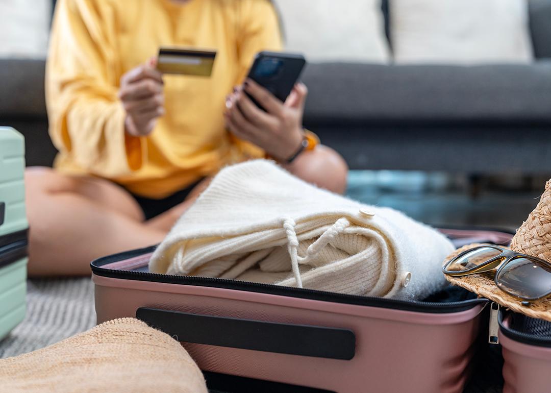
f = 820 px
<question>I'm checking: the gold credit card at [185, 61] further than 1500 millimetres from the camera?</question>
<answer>No.</answer>
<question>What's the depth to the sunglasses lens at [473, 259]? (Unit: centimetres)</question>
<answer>~79.8 centimetres.</answer>
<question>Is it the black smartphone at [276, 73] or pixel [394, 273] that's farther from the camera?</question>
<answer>The black smartphone at [276, 73].</answer>
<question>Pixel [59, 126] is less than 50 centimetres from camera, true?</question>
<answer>No.</answer>
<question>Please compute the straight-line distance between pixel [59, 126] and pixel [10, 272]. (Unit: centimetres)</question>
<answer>~41.0 centimetres.</answer>
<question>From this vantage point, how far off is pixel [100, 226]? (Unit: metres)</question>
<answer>~1.245 metres.</answer>
